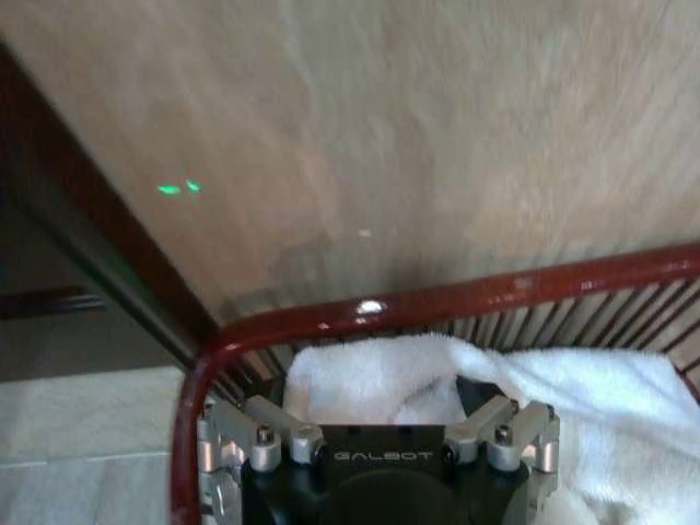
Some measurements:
### Can you tell how far pixel column 71, row 152 is from the camera? A rough figure will do.
Approx. 0.17 metres

### Out of pixel column 155, row 260 and pixel column 60, row 137, which one is the farther away?
Pixel column 155, row 260

### From this vantage point, how far off is pixel column 54, row 133? A rough figure will do.
Approx. 0.16 metres

### Could you work out the distance between pixel column 155, row 260 and pixel column 54, row 133? A rough figure will do.
Approx. 0.08 metres

